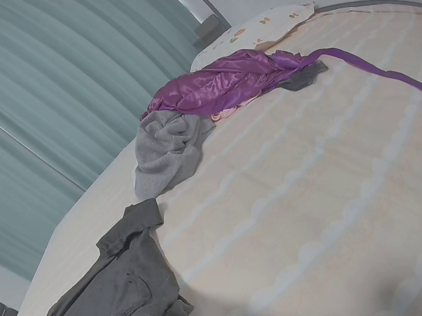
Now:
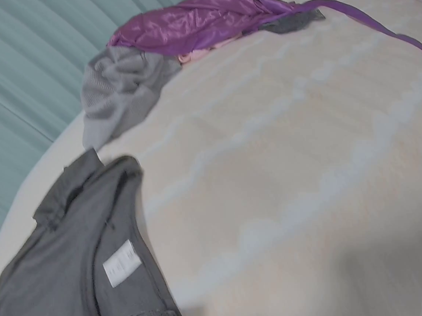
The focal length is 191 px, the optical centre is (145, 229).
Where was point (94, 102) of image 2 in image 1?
[148, 159]
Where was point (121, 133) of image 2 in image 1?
[175, 185]
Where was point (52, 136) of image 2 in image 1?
[84, 185]
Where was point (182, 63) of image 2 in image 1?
[215, 122]
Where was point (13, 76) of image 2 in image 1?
[47, 129]
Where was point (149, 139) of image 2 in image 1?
[206, 191]
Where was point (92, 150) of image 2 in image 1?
[153, 198]
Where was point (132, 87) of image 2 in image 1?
[181, 146]
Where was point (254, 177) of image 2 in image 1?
[300, 217]
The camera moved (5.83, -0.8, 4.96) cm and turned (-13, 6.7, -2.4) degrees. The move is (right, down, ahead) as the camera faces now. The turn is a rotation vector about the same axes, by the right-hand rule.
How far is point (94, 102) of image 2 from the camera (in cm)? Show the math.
Same point in image 1: (148, 159)
Lens distortion: too large to triangulate
Depth by eye: about 27.5 cm
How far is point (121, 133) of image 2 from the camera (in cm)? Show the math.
Same point in image 1: (175, 185)
Lens distortion: too large to triangulate
Depth by eye: about 28.4 cm
